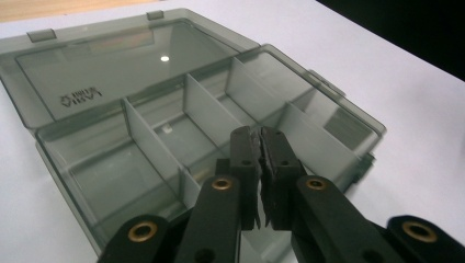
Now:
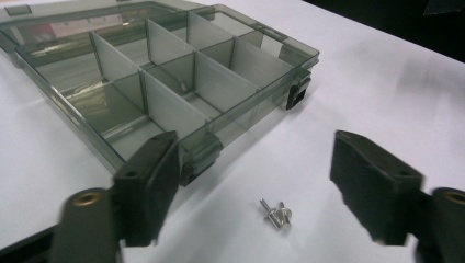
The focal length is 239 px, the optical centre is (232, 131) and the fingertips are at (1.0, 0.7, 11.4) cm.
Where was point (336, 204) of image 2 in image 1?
out of view
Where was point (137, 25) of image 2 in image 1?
[175, 77]
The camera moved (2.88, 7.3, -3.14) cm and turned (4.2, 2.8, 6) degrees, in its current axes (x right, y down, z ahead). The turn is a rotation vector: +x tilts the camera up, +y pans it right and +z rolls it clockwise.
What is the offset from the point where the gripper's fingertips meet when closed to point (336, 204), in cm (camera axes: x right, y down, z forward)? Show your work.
Same point in image 1: out of view, so can't triangulate
Estimated depth ≈ 15.9 cm
Right of the camera = (x − centre x) × depth / focal length = (336 − 232) × 15.9 / 239 = 6.9 cm
Down from the camera = (y − centre y) × depth / focal length = (204 − 131) × 15.9 / 239 = 4.9 cm
Offset = (right, down, depth) − fingertips = (6.9, 4.9, 15.9) − (1.0, 0.7, 11.4) = (5.9, 4.2, 4.5) cm
Between the fingers? no
